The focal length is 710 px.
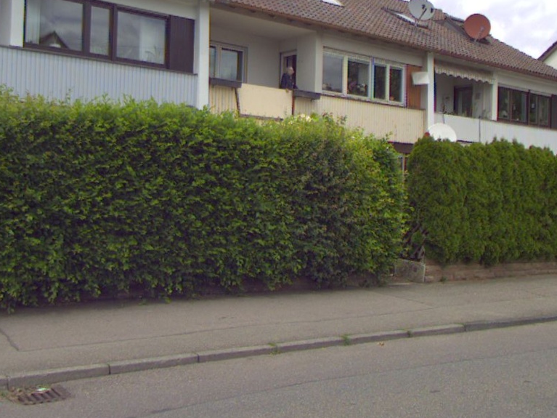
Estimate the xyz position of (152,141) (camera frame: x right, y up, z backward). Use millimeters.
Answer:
(-1777, 911, -9890)

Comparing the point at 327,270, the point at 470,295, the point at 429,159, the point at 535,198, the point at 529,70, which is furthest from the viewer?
the point at 529,70

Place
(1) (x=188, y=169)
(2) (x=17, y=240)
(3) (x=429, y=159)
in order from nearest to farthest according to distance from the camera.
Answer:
(2) (x=17, y=240), (1) (x=188, y=169), (3) (x=429, y=159)

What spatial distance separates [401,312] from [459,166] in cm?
508

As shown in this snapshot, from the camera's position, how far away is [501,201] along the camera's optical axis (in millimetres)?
14604

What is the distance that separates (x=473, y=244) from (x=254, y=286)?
16.7 feet

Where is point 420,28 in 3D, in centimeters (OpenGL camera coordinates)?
(481, 603, -2557)

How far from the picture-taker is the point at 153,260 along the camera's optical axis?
10133 millimetres

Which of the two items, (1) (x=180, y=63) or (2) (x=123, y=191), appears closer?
(2) (x=123, y=191)

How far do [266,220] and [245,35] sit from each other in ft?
36.4

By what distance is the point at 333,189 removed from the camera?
11742 millimetres

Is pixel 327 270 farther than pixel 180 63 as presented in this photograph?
No

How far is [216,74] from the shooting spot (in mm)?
17910

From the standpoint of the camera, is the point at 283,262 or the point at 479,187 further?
the point at 479,187

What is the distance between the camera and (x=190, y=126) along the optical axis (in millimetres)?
10188

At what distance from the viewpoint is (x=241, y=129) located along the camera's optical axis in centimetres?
1069

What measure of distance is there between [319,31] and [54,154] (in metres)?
13.1

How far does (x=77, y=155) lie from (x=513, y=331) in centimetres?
583

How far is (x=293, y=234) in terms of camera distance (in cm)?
1129

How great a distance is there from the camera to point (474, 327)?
9.30 m

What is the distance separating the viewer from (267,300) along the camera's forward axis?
985cm

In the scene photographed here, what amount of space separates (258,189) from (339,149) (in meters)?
1.79

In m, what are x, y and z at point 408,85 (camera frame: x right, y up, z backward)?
(4.07, 3.83, -23.69)
